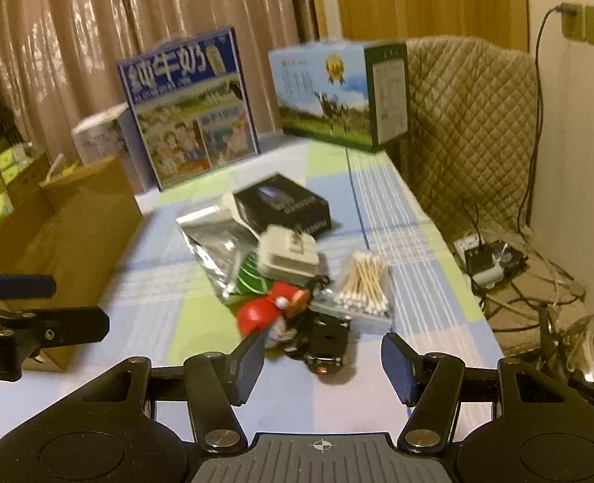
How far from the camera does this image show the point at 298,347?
281 millimetres

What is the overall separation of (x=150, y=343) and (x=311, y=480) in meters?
0.346

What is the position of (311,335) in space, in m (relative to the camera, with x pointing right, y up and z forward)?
(0.012, -0.081, 0.287)

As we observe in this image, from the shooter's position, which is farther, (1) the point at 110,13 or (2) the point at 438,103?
(1) the point at 110,13

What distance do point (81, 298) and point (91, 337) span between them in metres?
0.288

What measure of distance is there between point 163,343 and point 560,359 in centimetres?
55.2

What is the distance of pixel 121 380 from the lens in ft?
0.248

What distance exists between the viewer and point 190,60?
1.790ft

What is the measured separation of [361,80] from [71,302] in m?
0.553

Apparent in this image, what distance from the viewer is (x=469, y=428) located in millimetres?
195

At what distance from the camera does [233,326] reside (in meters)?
0.342

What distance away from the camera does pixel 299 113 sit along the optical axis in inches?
27.80

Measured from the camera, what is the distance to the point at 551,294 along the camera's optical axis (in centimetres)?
63.0

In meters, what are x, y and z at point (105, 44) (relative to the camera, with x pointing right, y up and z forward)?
(-0.993, 1.006, 1.328)

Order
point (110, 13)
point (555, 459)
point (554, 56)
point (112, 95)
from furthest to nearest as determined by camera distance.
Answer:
point (112, 95) > point (110, 13) > point (554, 56) > point (555, 459)

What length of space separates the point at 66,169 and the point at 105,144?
0.827 meters

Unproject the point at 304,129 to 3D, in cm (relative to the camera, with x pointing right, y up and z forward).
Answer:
(1.3, 24.6, 72.5)

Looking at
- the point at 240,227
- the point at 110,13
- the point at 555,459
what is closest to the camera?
the point at 555,459

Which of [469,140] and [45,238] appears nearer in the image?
[45,238]

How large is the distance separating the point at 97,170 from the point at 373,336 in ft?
1.703

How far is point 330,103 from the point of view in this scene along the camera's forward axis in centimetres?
61.7

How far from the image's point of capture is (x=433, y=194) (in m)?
0.808
